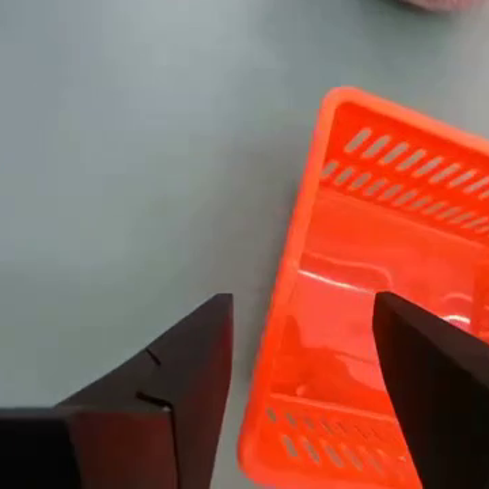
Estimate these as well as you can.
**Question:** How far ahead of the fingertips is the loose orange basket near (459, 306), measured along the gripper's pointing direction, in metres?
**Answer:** Approx. 0.067 metres.

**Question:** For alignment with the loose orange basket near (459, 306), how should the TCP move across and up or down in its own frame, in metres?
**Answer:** Move the gripper 0.067 metres to the right and 0.035 metres down.

